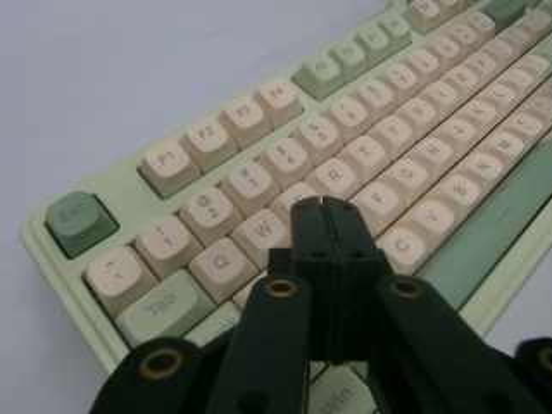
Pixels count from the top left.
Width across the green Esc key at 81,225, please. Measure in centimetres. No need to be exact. 2 centimetres wide.
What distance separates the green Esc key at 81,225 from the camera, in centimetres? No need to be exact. 13 centimetres or so.
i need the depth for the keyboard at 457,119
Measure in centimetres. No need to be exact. I'd say 17 centimetres.
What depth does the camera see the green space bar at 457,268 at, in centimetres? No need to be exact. 13 centimetres, roughly.
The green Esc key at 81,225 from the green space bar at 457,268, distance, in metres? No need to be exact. 0.13 metres or so.
